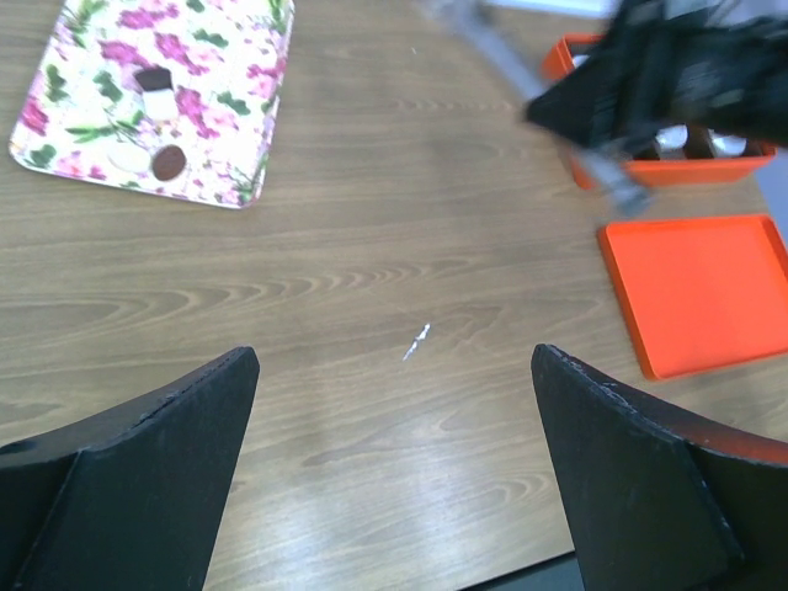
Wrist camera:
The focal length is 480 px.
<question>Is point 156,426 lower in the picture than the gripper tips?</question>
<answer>Yes.</answer>
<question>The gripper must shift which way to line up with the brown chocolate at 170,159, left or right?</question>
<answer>Left, I think.</answer>
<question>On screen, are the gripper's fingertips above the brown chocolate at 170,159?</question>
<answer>No.</answer>
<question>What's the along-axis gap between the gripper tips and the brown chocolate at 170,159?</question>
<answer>12.4in in the pointing direction.</answer>
